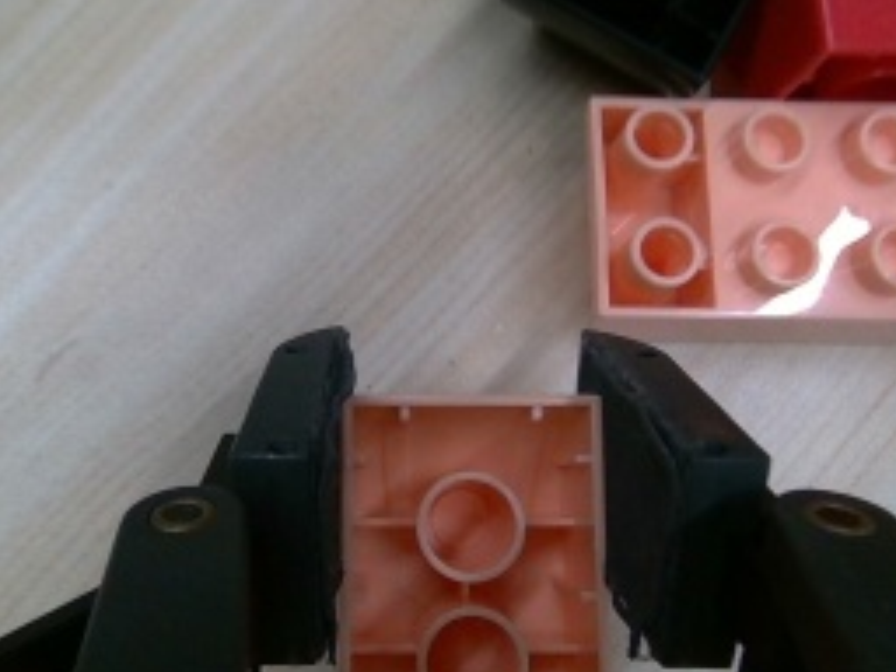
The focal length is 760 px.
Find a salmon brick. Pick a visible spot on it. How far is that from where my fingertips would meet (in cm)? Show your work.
Where the fingertips would meet: at (462, 407), depth ≈ 11.4 cm
Salmon brick: at (820, 215), depth ≈ 10.6 cm
Forward = object depth - fingertip depth = 10.6 - 11.4 = -0.8 cm
Right of the fingertips ≈ 5.0 cm
Down from the fingertips ≈ -2.7 cm
Distance = sqrt(forward^2 + right^2 + down^2) = sqrt((-0.8)^2 + 5.0^2 + (-2.7)^2) = 5.7 cm
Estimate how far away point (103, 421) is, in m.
0.120
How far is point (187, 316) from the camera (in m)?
0.123
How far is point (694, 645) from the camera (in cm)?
7.6
